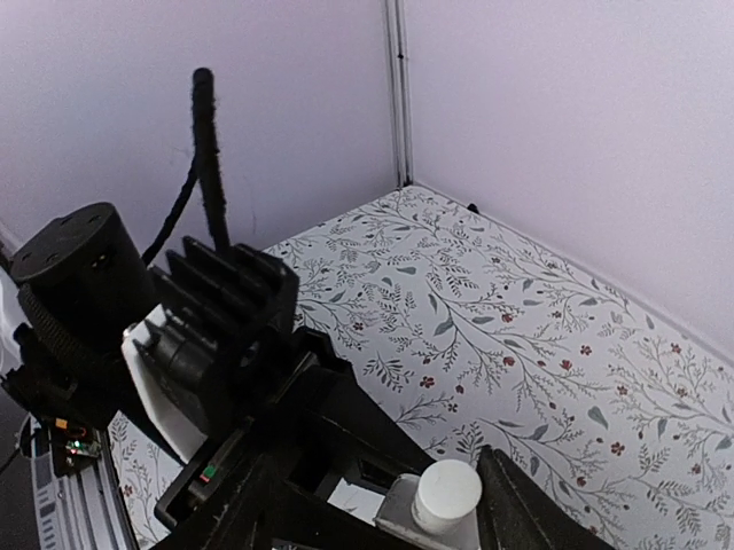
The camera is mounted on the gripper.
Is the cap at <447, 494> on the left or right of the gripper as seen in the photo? right
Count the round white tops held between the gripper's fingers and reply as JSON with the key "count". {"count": 1}
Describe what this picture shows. A black robotic gripper holds a small object with a round white top above a white surface patterned with leafy branches and small red flowers, with plain pale walls behind.
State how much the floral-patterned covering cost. Can't tell from the photo.
